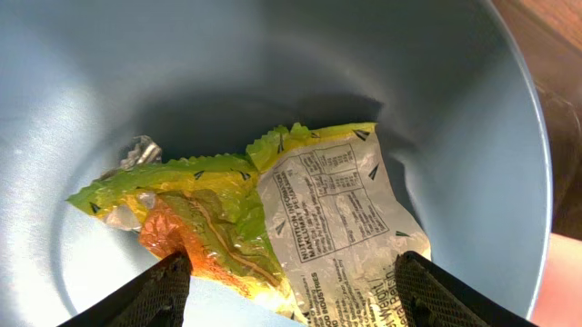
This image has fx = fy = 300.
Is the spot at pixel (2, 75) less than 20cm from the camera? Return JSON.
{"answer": true}
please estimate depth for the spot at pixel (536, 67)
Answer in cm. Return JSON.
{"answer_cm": 15}
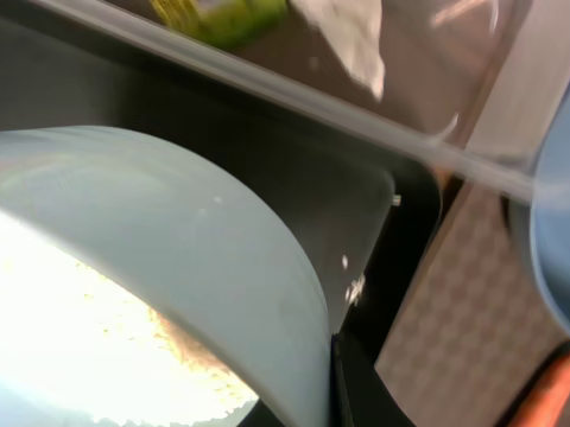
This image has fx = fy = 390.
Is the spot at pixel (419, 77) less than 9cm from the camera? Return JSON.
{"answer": false}
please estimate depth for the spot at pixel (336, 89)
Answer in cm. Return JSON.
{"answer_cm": 21}
